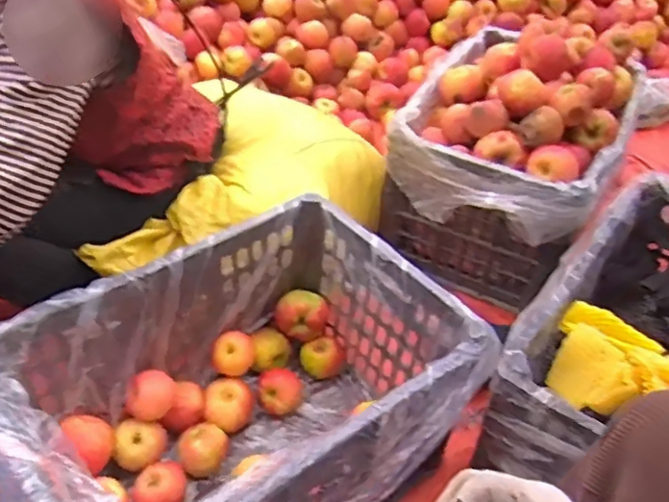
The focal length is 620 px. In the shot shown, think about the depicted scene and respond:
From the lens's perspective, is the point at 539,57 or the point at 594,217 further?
the point at 539,57

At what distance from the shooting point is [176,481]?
31.98 inches

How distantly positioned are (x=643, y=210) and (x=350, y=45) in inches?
37.46

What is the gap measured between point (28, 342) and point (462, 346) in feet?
1.64

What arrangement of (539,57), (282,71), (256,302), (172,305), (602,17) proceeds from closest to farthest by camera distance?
(172,305), (256,302), (539,57), (282,71), (602,17)

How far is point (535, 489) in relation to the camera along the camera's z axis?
378 millimetres

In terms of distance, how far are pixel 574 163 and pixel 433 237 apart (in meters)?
0.30

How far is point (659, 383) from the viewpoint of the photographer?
0.67 metres

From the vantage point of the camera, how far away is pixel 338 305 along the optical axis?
3.142 ft

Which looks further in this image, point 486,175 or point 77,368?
point 486,175

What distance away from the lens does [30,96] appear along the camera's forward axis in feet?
2.22

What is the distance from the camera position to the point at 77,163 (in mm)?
851

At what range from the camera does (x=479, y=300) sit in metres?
1.18

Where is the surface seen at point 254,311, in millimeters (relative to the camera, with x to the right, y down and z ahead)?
(-121, 91, 936)

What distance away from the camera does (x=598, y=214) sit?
36.25 inches

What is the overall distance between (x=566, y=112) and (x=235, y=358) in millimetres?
646

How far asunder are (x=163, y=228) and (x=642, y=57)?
1455 mm

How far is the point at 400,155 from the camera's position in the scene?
1.03 m

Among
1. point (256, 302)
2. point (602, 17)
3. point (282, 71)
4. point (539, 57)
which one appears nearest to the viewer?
point (256, 302)

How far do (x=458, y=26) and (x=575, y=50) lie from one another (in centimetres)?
61.3

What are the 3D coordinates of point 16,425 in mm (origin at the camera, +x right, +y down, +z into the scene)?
(-313, 172, 611)

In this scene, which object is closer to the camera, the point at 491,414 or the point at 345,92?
the point at 491,414

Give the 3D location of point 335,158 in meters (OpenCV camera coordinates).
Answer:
(0.003, -0.162, 1.080)
